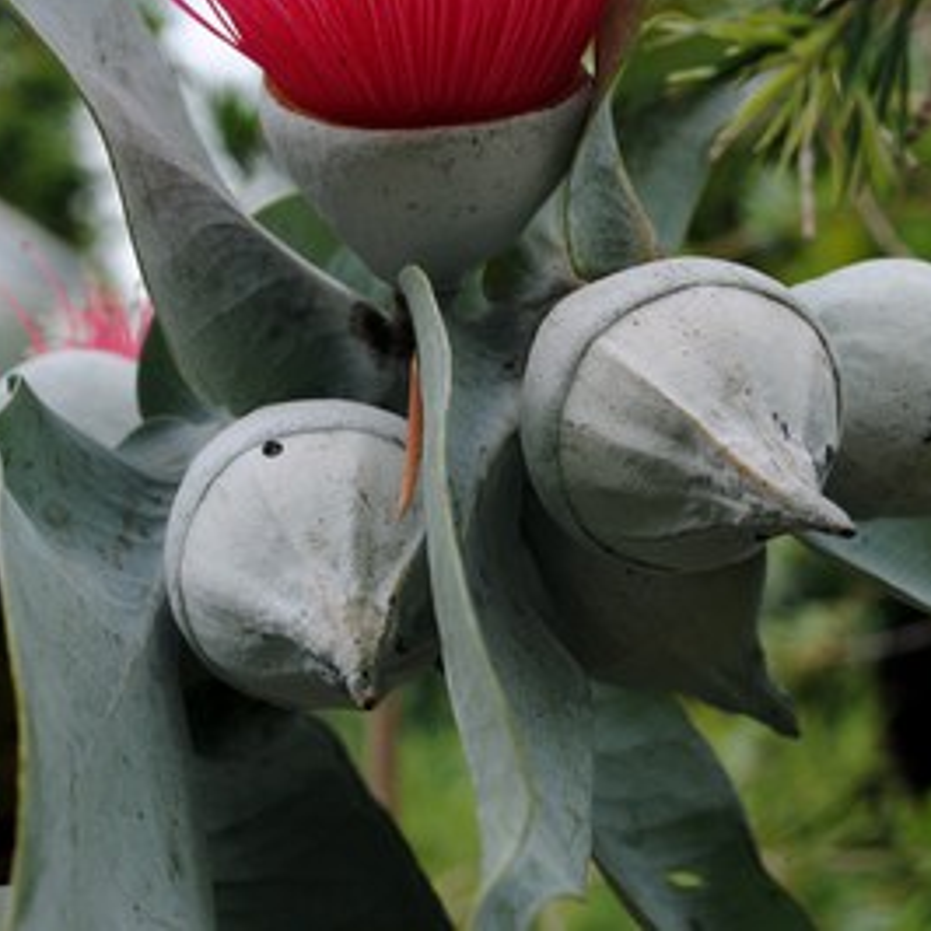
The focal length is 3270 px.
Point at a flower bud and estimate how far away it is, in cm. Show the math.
Position in the image: (680, 414)
Endpoints: (526, 376), (831, 453)
Span in the image = sqrt((831 - 526)**2 + (453 - 376)**2) = 315 px
Real span ~ 4.6 cm
Distance = focal length * real span / span in the image = 3270 * 4.6 / 315 = 47.8 cm
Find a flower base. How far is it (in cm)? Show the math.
Position in the image: (428, 180)
Endpoints: (295, 183), (565, 173)
Span in the image = sqrt((565 - 295)**2 + (183 - 173)**2) = 270 px
Real span ~ 4.3 cm
Distance = focal length * real span / span in the image = 3270 * 4.3 / 270 = 52.1 cm
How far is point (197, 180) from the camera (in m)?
0.527
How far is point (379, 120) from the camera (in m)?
0.529
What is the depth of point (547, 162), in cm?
52.5
